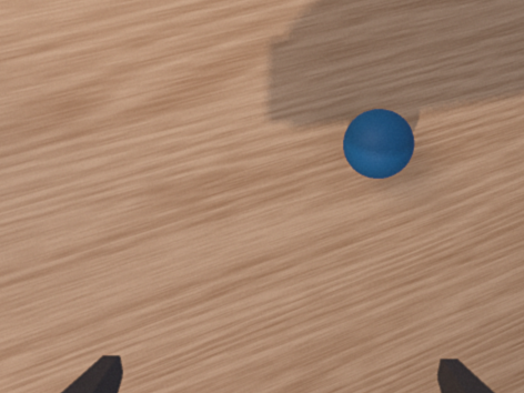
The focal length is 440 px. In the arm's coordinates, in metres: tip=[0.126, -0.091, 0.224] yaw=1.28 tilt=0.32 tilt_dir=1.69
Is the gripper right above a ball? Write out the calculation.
Ball: pixel (379, 143)
Where the gripper would land: (208, 208)
Offset right in the image: about 0.085 m
Offset up in the image: about 0.040 m
Image right, in the arm's axes = (cos(yaw), sin(yaw)) = (cos(1.28), sin(1.28)) = (0.287, 0.958)
Image up, in the arm's axes = (-sin(yaw), cos(yaw)) = (-0.958, 0.287)
Move = offset right * image right + offset up * image up = 0.085 * (0.287, 0.958) + 0.040 * (-0.958, 0.287) = (-0.014, 0.093) m
Goal = tip + move = (0.126, -0.091) + (-0.014, 0.093) = (0.112, 0.002) m
Length of the move = sqrt((-0.014)^2 + 0.093^2) = 0.094 m
Lined up (within 0.02 m)? 0.094 >= 0.02, so no
